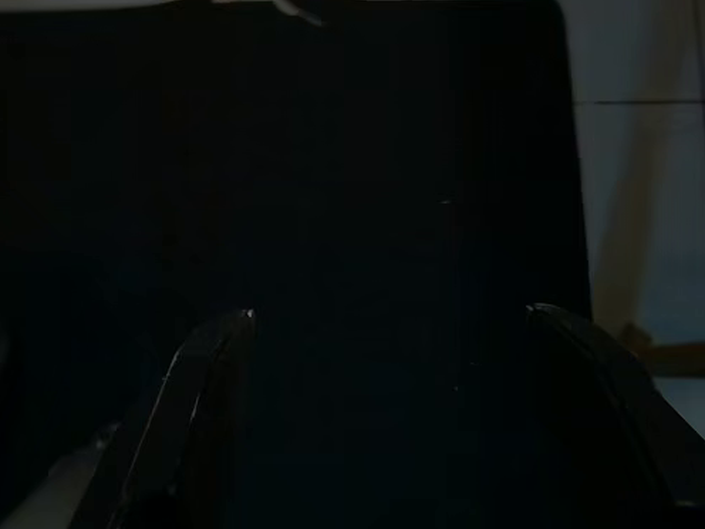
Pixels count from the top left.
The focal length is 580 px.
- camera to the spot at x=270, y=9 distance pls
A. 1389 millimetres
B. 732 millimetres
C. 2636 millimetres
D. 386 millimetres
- B
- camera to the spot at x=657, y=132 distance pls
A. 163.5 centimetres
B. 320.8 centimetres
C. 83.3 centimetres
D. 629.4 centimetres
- C
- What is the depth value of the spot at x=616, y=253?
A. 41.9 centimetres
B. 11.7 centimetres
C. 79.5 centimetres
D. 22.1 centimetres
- C
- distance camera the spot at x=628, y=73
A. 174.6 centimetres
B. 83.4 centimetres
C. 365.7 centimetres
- B
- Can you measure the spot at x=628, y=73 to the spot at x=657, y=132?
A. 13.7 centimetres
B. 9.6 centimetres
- B
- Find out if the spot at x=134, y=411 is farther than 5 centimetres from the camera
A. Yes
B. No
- A
